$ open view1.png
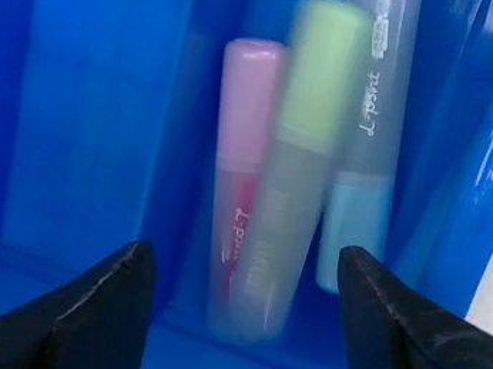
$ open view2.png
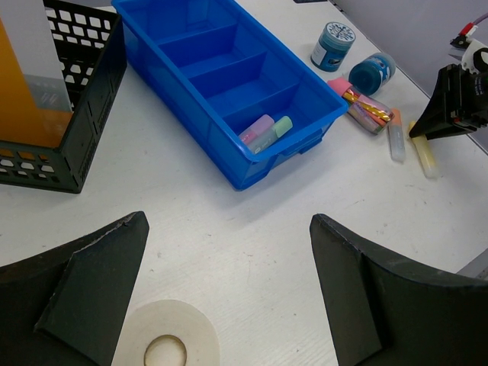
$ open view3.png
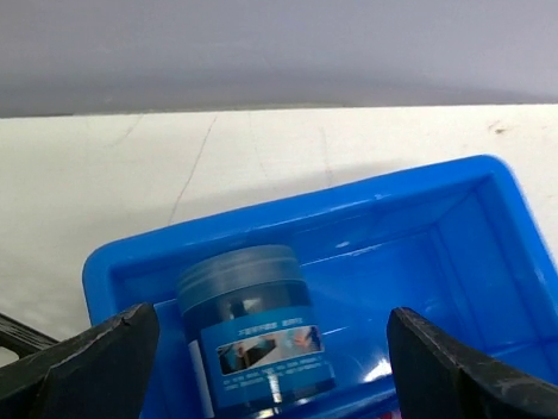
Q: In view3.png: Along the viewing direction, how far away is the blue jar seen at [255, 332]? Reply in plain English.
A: Depth: 0.199m.
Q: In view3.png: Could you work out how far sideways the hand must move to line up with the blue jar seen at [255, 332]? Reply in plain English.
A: Should be 0.008m left.
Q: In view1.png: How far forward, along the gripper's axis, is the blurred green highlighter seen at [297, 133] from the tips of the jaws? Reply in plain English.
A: Approx. 0.045m.
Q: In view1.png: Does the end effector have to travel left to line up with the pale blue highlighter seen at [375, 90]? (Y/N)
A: N
